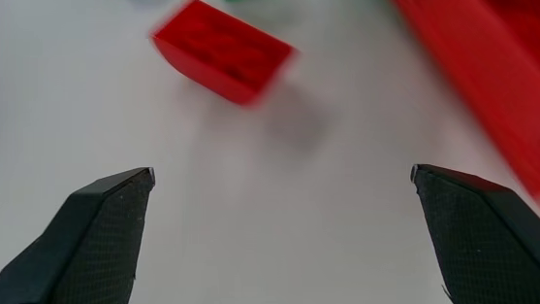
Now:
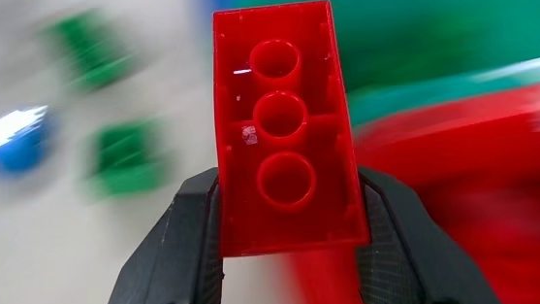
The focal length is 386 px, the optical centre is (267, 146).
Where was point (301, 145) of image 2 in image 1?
moved
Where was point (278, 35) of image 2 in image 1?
out of view
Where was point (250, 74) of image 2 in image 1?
out of view
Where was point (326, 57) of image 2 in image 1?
out of view
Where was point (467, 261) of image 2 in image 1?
on the gripper
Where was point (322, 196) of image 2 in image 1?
moved
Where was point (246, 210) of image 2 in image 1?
out of view
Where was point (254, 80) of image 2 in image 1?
out of view
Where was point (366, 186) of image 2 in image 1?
on the gripper
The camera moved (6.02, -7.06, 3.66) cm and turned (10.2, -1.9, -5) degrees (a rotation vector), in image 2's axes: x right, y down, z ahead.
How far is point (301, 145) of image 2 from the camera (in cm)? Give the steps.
In image 1: it moved, so can't triangulate
Depth by eye ≈ 8.8 cm
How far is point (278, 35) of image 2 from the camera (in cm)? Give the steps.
In image 1: out of view, so can't triangulate
Depth by eye ≈ 9.9 cm
